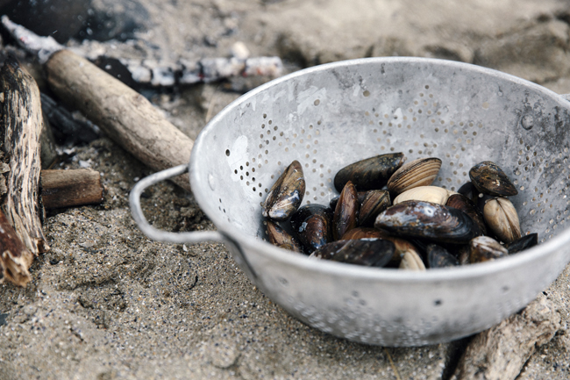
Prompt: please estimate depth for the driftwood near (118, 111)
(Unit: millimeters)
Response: 494

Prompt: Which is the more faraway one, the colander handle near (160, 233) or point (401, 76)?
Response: point (401, 76)

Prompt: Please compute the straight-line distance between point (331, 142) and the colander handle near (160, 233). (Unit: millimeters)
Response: 204

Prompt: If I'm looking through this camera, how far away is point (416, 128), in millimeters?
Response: 466

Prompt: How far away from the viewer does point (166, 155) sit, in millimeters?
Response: 471

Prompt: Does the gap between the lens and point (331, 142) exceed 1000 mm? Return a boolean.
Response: false

